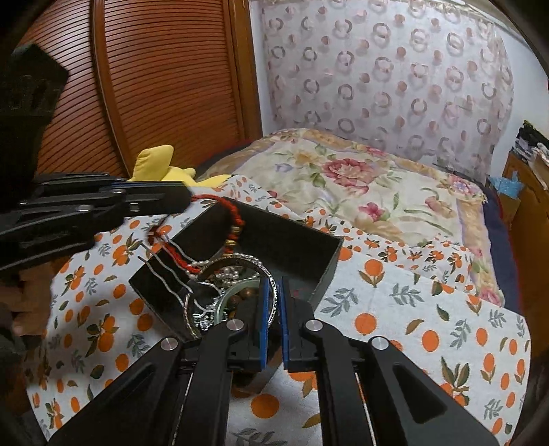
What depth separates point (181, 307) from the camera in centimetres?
18.1

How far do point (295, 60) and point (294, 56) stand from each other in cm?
5.0

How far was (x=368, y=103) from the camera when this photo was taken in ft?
4.697

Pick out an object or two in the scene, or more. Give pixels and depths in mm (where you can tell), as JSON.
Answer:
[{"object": "red beaded cord bracelet", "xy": [237, 220]}, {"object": "orange-print bedsheet", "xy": [429, 309], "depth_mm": 154}, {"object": "silver engraved bangle", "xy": [271, 285]}, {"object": "open black rectangular box", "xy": [319, 261], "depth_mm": 175}]

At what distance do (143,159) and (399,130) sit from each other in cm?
185.4

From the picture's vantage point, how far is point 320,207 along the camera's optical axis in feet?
2.232

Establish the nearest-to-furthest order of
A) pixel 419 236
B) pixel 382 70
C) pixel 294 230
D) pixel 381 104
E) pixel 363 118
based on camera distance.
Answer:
1. pixel 294 230
2. pixel 419 236
3. pixel 382 70
4. pixel 381 104
5. pixel 363 118

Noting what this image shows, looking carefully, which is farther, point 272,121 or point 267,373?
point 272,121

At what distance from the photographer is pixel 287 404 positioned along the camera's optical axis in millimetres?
118

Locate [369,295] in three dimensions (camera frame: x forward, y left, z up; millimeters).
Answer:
(178, -90, -60)

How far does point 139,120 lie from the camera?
2.037ft

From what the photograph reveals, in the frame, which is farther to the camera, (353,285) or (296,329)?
(353,285)

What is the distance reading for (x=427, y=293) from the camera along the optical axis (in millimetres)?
166

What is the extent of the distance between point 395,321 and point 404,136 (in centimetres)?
186.7

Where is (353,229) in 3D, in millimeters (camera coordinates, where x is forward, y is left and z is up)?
(613, -243, 7)

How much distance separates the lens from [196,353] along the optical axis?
0.067 metres

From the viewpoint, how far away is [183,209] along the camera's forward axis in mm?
129

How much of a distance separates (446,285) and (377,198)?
641 mm
